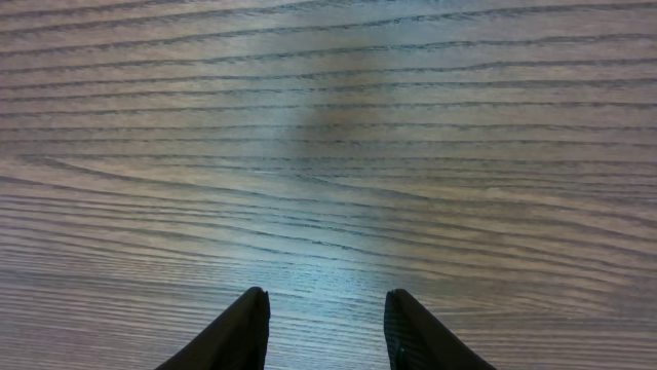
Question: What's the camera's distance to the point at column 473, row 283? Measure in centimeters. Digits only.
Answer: 18.4

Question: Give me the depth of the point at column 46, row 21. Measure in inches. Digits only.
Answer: 5.9

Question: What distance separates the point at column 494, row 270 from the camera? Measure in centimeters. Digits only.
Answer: 18.1

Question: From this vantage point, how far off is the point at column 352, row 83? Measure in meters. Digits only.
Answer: 0.152

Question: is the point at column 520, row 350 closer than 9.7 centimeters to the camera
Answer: No

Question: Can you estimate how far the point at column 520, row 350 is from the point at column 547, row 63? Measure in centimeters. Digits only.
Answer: 16.4

